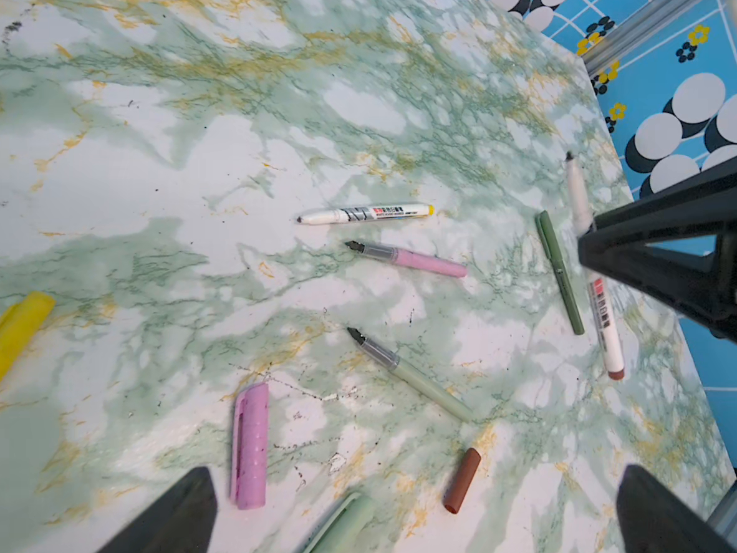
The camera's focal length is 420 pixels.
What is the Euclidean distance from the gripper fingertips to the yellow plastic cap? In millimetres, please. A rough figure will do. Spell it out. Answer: one hundred eighty-eight millimetres
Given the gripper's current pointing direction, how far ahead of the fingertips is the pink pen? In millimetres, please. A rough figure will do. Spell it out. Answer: two hundred thirty-seven millimetres
